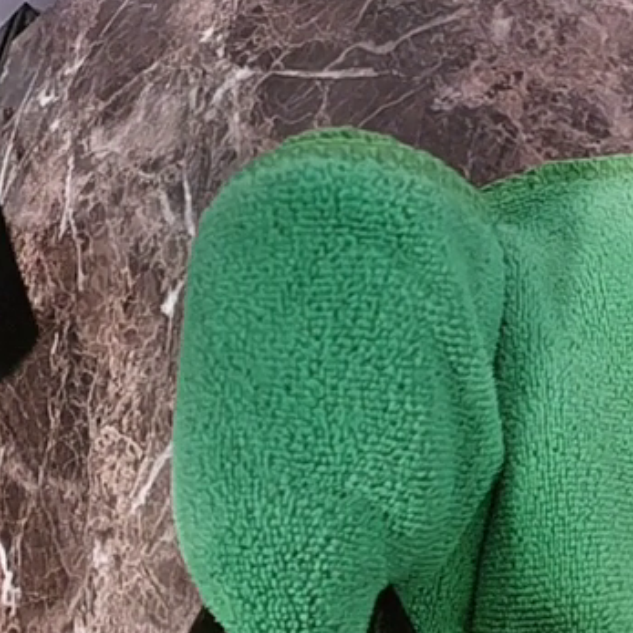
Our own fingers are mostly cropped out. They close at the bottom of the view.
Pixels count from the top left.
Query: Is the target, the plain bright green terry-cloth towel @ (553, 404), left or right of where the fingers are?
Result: Looks like right.
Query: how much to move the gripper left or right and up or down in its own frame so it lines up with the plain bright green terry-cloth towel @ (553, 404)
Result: Go 0.044 m to the right and 0.027 m up.
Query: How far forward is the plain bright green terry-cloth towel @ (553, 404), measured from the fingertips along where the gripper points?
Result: About 0.022 m, forward only.
